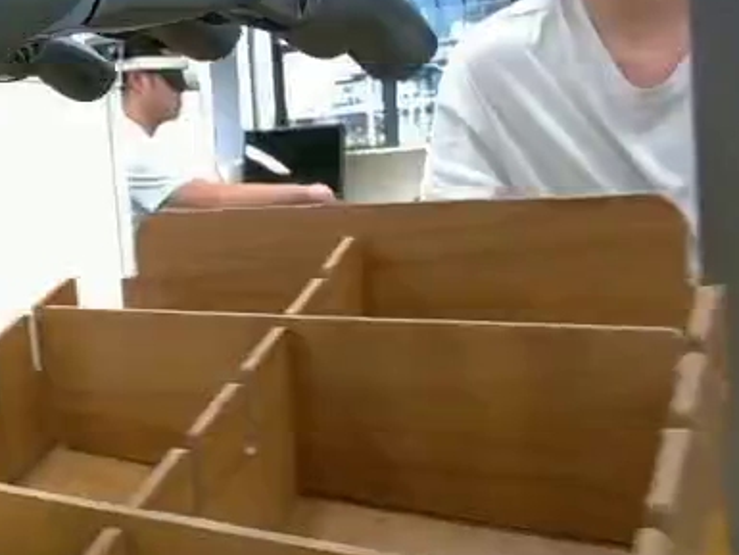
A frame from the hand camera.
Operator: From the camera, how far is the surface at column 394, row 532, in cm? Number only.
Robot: 22.2
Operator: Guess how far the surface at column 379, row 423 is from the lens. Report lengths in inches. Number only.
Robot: 9.0
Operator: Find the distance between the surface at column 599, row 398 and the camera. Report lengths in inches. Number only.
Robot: 8.3
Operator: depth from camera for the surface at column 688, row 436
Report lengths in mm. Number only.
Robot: 159
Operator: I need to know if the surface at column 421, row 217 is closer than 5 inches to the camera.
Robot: No.
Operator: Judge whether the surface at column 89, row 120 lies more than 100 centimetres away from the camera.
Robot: No.
